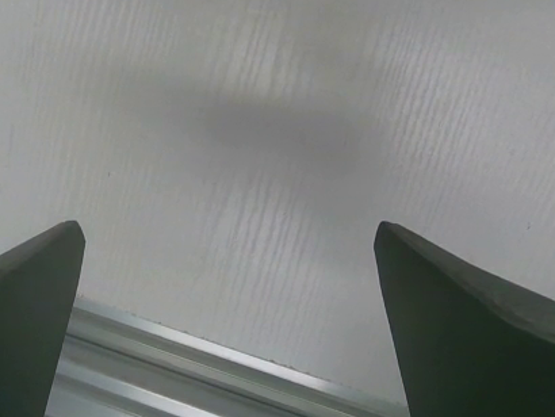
| closest to lens, point [251, 52] or point [173, 413] | point [251, 52] |
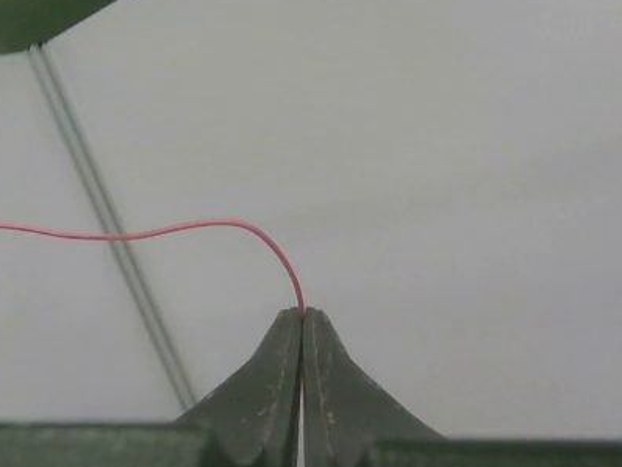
| closest to lens, point [621, 302] or point [221, 214] | point [621, 302] |
